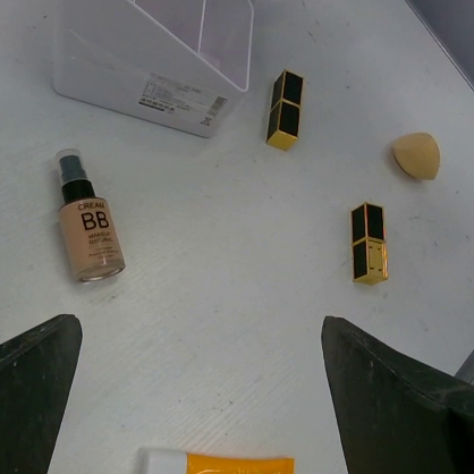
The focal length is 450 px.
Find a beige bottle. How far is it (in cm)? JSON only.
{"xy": [85, 220], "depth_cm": 30.6}
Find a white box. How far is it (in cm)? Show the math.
Position in the image: (167, 62)
Opposite edges: (54, 68), (248, 68)
Size in the image = 248 − 54 = 194 px
Actual size ≈ 14.8 cm
Depth = focal length × actual size / size in the image = 450 × 14.8 / 194 = 34.3 cm
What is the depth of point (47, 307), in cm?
31.4
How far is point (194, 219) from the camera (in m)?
0.376
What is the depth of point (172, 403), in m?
0.328
